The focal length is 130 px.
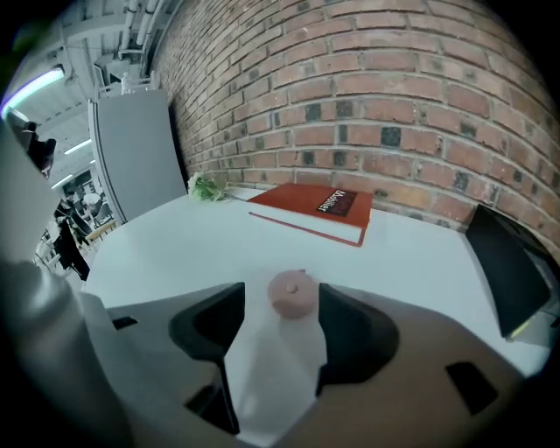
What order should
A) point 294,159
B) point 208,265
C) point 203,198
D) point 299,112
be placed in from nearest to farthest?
point 208,265 → point 299,112 → point 294,159 → point 203,198

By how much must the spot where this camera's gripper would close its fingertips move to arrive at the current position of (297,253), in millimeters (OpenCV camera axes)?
(32, -6, 85)

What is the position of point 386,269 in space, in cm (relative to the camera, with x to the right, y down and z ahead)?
(14.0, 6.3, 14.3)

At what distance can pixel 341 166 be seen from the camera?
29.4 centimetres

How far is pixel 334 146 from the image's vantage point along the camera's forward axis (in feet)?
0.919

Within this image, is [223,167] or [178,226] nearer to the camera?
[178,226]

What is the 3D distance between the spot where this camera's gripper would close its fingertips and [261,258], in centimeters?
8.5

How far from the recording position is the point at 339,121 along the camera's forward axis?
0.244m

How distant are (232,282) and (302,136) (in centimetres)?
36.4

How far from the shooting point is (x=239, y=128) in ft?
1.376

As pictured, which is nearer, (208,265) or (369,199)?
(208,265)

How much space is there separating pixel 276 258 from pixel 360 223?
133 mm

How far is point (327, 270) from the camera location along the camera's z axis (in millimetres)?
158

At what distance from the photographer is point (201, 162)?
27.50 inches

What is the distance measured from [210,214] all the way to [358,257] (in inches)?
14.22

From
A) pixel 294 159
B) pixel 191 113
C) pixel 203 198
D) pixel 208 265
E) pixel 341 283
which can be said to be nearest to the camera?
pixel 341 283

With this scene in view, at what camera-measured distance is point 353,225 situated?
0.574 feet

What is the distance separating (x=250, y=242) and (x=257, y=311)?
11.9 cm

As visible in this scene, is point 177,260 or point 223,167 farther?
point 223,167

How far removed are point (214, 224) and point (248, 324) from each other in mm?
242

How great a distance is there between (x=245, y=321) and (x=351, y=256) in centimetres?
15.7

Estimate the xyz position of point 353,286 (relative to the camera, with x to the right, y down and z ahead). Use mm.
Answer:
(84, 75, 133)

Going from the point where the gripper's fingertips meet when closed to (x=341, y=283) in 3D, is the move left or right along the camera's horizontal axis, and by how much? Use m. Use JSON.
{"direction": "right", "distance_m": 0.078}

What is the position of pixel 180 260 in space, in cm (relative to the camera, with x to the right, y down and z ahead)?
(-17.5, 6.7, 19.4)

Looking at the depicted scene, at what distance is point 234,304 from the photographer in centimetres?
7.6

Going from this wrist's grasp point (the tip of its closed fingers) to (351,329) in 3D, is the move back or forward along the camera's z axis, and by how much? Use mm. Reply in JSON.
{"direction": "back", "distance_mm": 55}

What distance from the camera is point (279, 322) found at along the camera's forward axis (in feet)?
0.361
